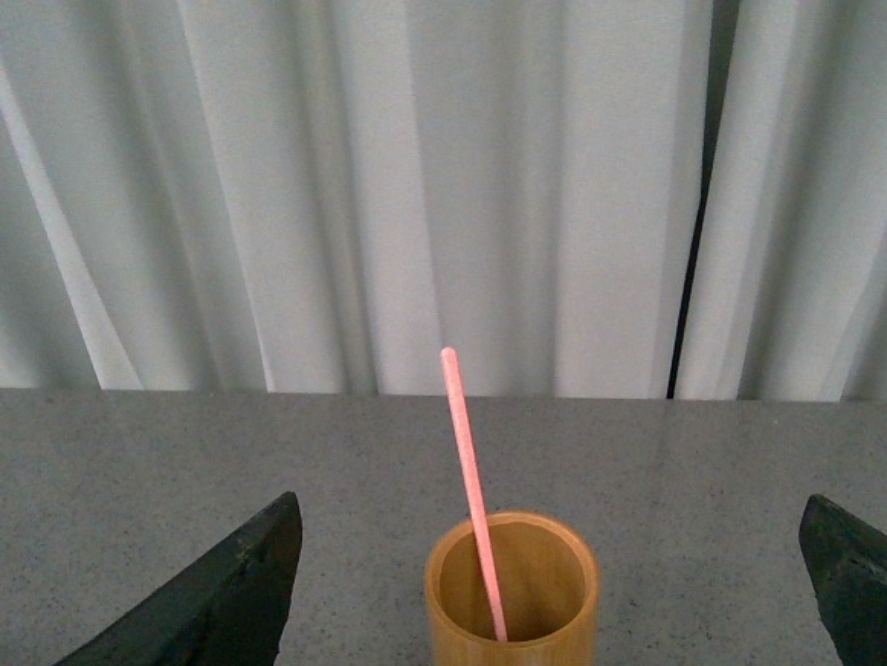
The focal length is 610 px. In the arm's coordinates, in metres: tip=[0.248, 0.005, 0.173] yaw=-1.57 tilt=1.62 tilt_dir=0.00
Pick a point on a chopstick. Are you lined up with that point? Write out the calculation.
Chopstick: pixel (474, 491)
Spot straight below the gripper: below the image
Gap right in the image: about -0.020 m
Gap up in the image: about 0.167 m
Image right, in the arm's axes = (cos(yaw), sin(yaw)) = (cos(-1.57), sin(-1.57)) = (0.001, -1.000)
Image up, in the arm's axes = (-sin(yaw), cos(yaw)) = (1.000, 0.001)
Move = gap right * image right + gap up * image up = -0.020 * (0.001, -1.000) + 0.167 * (1.000, 0.001) = (0.167, 0.020) m
New position = tip + move = (0.248, 0.005) + (0.167, 0.020) = (0.415, 0.025) m
Distance to move = sqrt(0.167^2 + 0.020^2) = 0.168 m
Lined up (within 0.02 m)? 0.168 >= 0.02, so no
